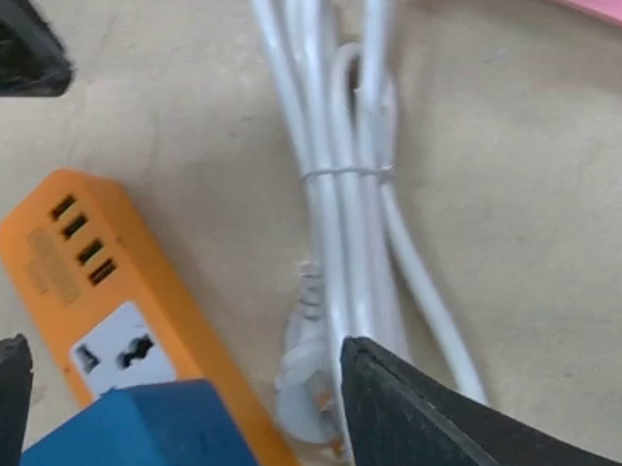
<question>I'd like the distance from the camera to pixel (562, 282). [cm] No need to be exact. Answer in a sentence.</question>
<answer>Pixel (562, 282) sits 24 centimetres from the camera.</answer>
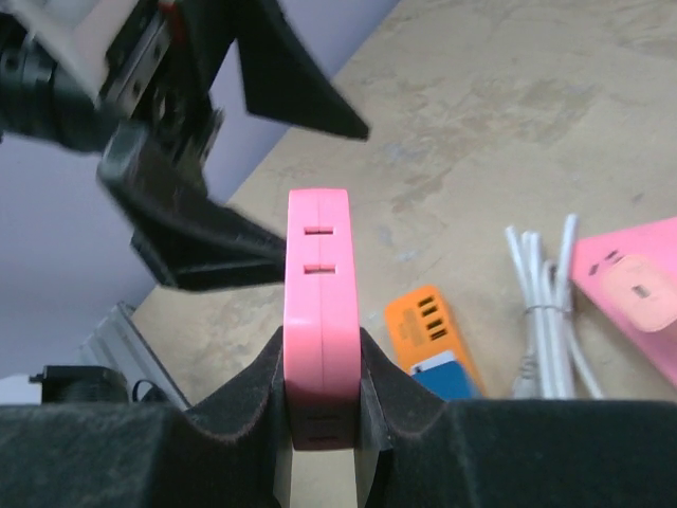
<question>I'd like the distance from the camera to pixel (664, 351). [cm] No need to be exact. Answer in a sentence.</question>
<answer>Pixel (664, 351) sits 26 centimetres from the camera.</answer>
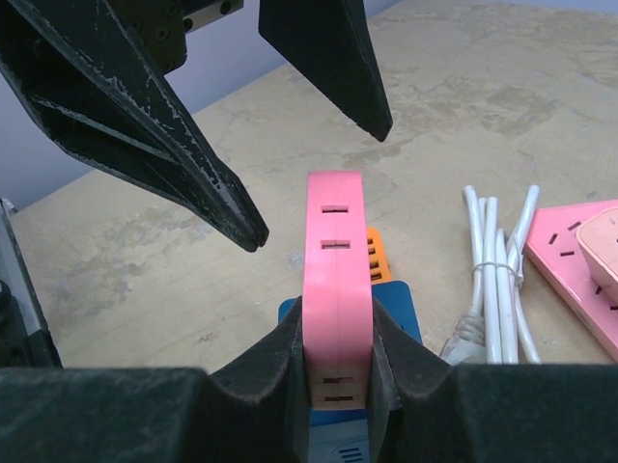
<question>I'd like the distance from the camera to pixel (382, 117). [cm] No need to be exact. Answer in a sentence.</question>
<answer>Pixel (382, 117) sits 16 centimetres from the camera.</answer>
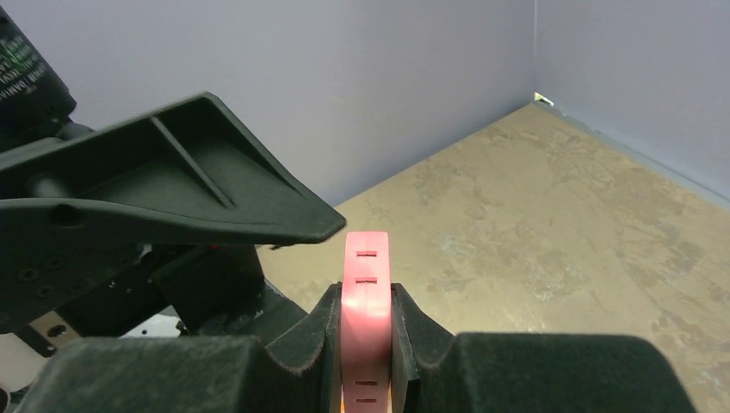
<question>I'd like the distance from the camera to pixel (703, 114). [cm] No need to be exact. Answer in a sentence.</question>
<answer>Pixel (703, 114) sits 52 centimetres from the camera.</answer>
